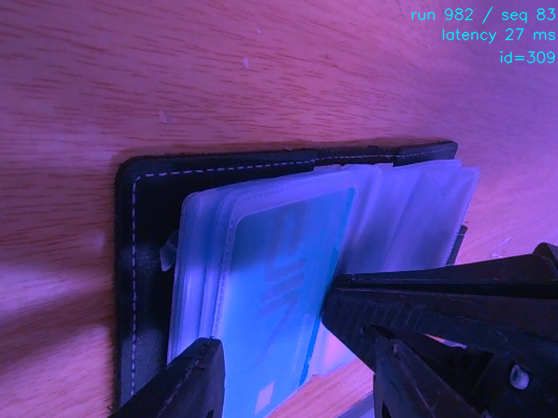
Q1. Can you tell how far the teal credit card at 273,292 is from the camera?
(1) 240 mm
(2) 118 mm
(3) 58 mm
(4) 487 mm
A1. (2)

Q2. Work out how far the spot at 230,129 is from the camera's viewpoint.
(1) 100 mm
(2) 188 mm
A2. (1)

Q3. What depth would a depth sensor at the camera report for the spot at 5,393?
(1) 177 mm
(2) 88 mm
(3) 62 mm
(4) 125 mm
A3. (2)

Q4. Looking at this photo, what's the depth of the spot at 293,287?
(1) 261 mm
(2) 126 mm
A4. (2)

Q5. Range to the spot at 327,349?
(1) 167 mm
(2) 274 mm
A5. (1)

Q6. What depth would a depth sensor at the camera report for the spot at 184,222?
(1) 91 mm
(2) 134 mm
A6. (1)

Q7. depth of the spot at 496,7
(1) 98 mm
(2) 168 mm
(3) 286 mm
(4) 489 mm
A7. (2)

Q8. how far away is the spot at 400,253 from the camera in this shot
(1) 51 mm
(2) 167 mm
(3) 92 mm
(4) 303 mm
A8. (2)

